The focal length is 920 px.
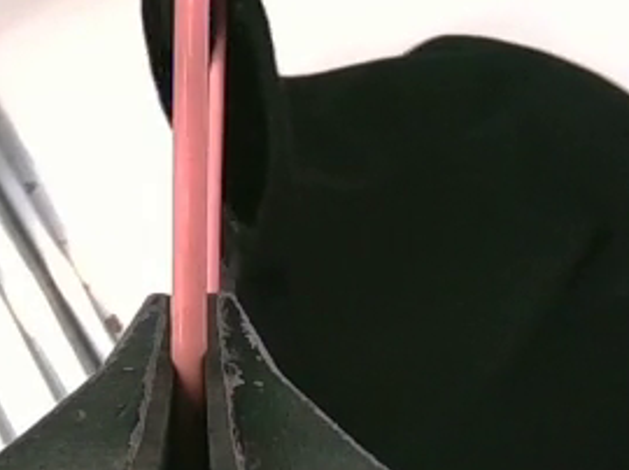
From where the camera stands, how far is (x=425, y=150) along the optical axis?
1.145 ft

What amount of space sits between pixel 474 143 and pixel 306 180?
7.0cm

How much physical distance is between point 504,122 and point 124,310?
0.183m

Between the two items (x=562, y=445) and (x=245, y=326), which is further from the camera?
(x=562, y=445)

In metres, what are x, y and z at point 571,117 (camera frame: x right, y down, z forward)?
(0.100, -0.047, 0.370)

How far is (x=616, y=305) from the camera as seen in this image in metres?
0.340

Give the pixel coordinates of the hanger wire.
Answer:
(194, 91)

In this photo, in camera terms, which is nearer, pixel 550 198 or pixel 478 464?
pixel 478 464

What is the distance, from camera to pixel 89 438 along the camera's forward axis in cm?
8.9

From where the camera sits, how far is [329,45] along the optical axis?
1.396ft

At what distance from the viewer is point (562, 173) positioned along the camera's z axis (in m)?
0.364

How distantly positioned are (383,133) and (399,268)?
55 mm

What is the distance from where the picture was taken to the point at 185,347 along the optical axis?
0.117 m

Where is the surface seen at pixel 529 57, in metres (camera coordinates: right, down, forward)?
(0.087, -0.073, 0.381)

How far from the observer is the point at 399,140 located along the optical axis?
348mm

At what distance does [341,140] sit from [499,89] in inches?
2.96

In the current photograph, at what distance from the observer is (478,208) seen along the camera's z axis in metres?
0.344

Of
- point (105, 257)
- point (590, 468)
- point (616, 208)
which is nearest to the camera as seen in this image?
point (590, 468)
